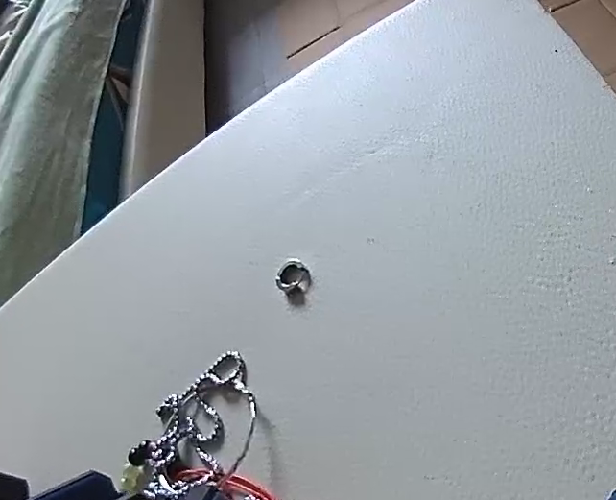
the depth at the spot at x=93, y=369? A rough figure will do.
12 inches
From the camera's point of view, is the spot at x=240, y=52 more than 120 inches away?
no
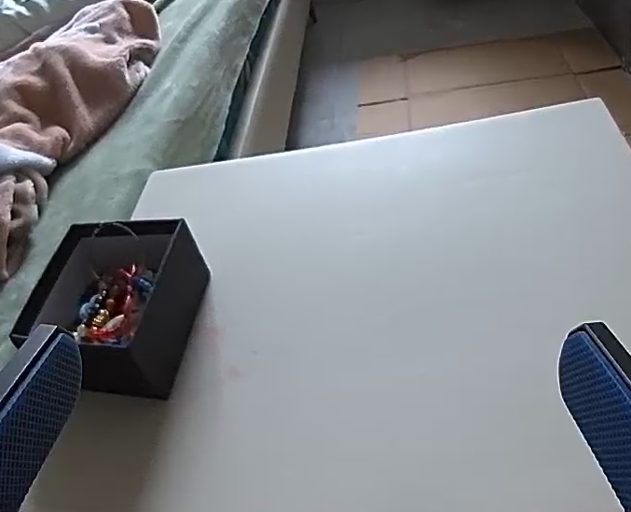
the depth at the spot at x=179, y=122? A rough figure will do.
26 inches
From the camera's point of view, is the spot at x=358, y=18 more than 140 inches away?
no
